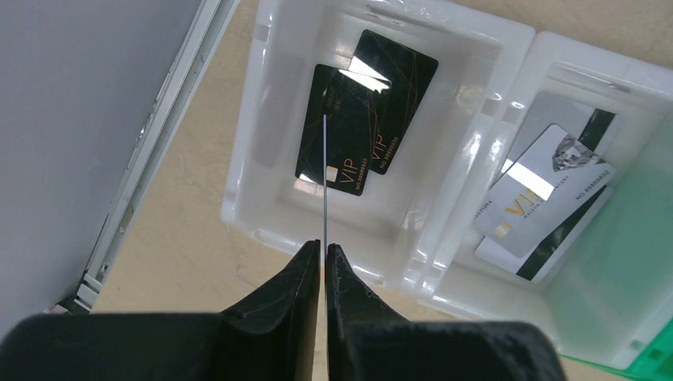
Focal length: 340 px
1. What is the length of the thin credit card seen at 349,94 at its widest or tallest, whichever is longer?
around 76 millimeters
